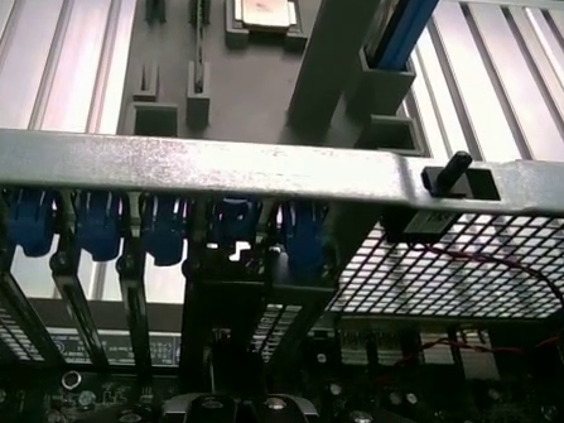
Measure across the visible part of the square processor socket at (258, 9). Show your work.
Actual span ~ 4.0 cm
Edges: (241, 8), (290, 13)
Span in the image = sqrt((290 - 241)**2 + (13 - 8)**2) = 49 px
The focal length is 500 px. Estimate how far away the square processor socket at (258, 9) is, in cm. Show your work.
Distance = focal length * actual span / span in the image = 500 * 4.0 / 49 = 40.8 cm
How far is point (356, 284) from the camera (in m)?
0.200
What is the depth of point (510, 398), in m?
0.248
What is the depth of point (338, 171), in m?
0.126
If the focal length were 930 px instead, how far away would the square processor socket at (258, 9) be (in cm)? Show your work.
Distance = focal length * actual span / span in the image = 930 * 4.0 / 49 = 75.9 cm
